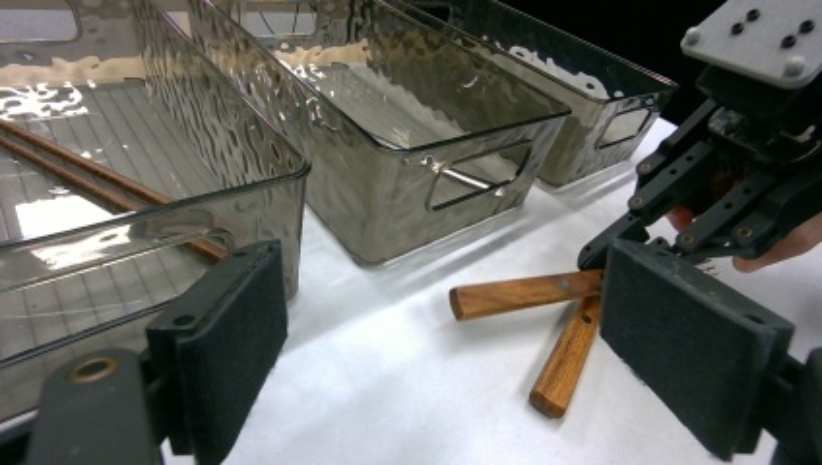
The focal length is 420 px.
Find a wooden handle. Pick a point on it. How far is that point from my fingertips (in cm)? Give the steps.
Where the fingertips would meet: pixel (446, 260), depth ≈ 11.4 cm
Wooden handle: pixel (551, 392), depth ≈ 18.6 cm
Forward = object depth − fingertip depth = 18.6 − 11.4 = 7.2 cm
Right of the fingertips ≈ 5.3 cm
Down from the fingertips ≈ 6.3 cm
Straight-line distance = √(forward² + right² + down²) = √(7.2² + 5.3² + 6.3²) = 10.9 cm
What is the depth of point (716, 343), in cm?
6.7
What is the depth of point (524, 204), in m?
0.32
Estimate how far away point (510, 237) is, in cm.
28.3
